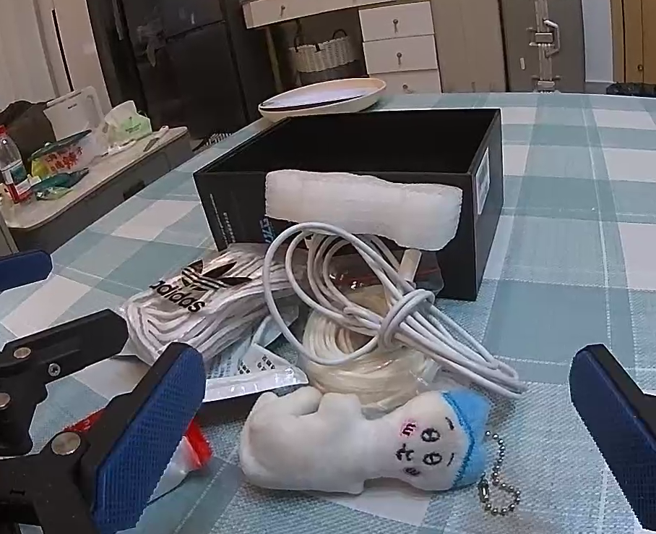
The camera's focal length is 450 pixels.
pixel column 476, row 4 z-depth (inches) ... 60.4
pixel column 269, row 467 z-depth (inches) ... 5.8
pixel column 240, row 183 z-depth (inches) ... 10.2
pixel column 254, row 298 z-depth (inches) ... 8.3
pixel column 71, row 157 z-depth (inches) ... 43.9
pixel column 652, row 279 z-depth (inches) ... 8.0
